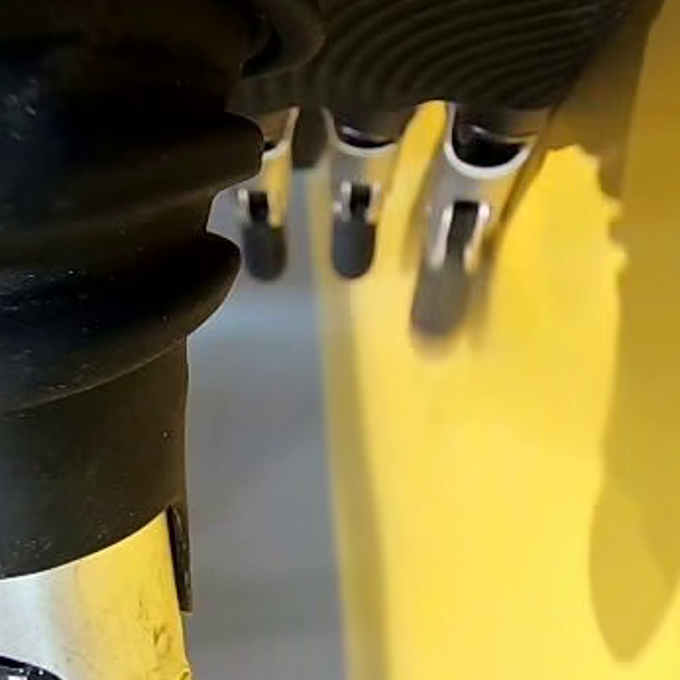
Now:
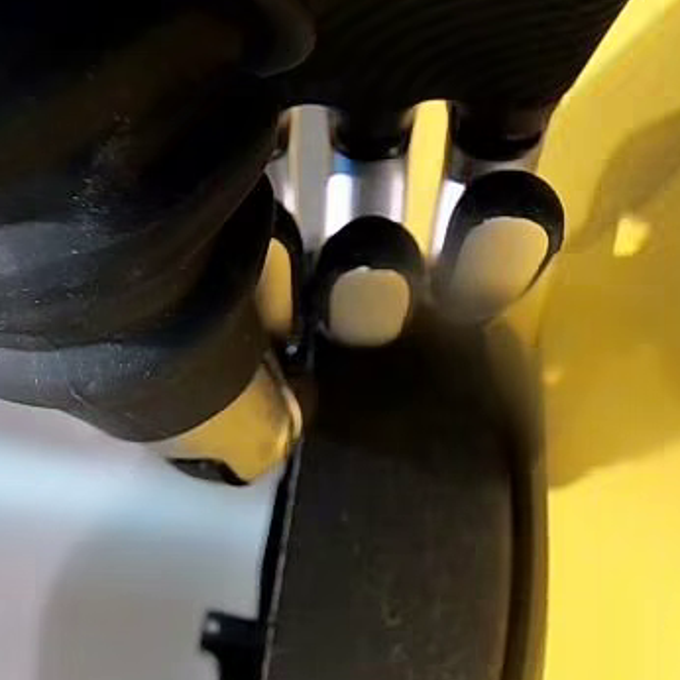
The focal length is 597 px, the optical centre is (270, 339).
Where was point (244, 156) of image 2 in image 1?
on the gripper
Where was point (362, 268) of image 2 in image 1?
moved
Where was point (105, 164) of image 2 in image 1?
on the gripper
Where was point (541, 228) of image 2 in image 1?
moved
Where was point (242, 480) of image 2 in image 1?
on the gripper
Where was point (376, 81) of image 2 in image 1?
on the gripper
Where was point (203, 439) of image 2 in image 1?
on the gripper
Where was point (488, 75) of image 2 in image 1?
on the gripper
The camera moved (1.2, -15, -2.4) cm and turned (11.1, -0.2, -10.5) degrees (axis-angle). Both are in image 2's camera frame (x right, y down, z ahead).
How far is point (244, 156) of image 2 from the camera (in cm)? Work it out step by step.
Same point in image 1: it moves with the camera, so can't triangulate
Depth ≈ 6.5 cm
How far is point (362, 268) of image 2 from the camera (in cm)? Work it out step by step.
Same point in image 1: it moved, so can't triangulate
Depth ≈ 10.5 cm
